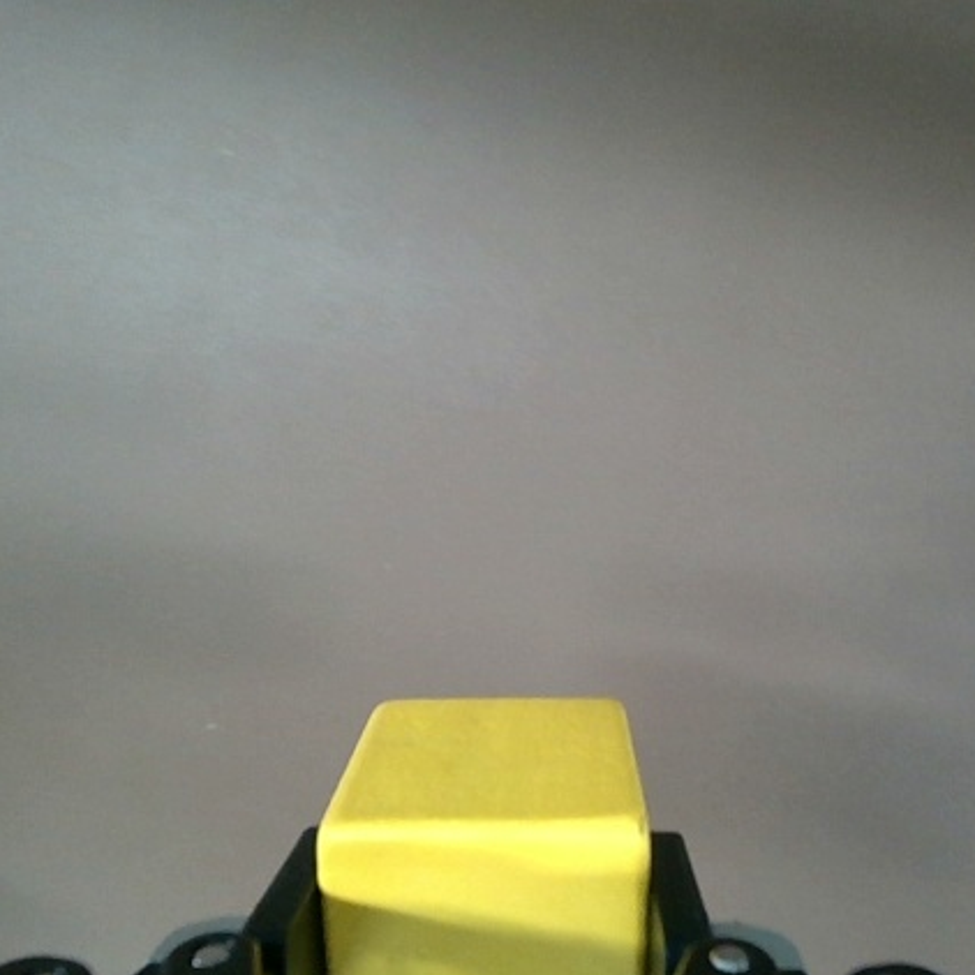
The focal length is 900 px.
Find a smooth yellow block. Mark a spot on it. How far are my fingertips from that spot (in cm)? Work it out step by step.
Where the fingertips would meet: at (499, 881), depth ≈ 16.4 cm
Smooth yellow block: at (484, 846), depth ≈ 13.1 cm
Ahead = object depth − fingertip depth = 13.1 − 16.4 = -3.3 cm
Right of the fingertips ≈ 0.0 cm
Down from the fingertips ≈ -1.7 cm
Straight-line distance = √(ahead² + right² + down²) = √((-3.3)² + 0.0² + (-1.7)²) = 3.7 cm
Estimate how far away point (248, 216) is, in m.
0.38
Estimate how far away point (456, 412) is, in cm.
39.1
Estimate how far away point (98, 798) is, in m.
0.43
